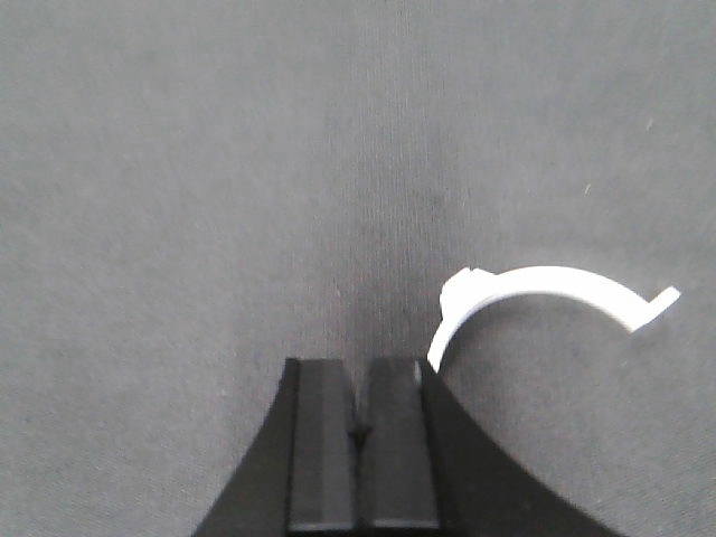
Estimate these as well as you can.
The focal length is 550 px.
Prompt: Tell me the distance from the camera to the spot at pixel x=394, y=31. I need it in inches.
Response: approx. 14.4 in

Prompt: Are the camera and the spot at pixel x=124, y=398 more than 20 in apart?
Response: no

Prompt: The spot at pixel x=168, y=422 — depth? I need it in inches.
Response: approx. 11.2 in

